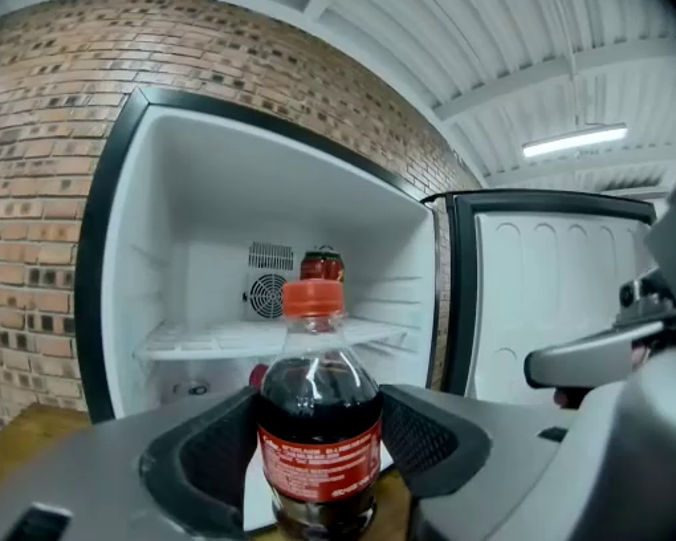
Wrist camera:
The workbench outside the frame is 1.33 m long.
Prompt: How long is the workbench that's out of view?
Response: The workbench is 1.33 m long.

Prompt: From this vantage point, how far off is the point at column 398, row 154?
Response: 104.2 cm

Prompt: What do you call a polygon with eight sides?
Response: A polygon with eight sides is called an octagon.

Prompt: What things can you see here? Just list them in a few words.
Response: Fridge, soda bottle, can, gripper, brick wall, ceiling light

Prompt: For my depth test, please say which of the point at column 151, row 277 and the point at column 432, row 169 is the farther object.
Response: The point at column 432, row 169

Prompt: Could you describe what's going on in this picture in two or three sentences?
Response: A gripper is holding a bottle of dark soda in front of an open, mostly empty fridge. A dark red can stands on the wire shelf inside. Behind the fridge is a brick wall, and a lit tube light hangs from a white ceiling.

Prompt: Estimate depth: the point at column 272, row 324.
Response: 30.2 cm

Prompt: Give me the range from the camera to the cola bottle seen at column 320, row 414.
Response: 7.4 cm

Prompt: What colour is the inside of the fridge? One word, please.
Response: White

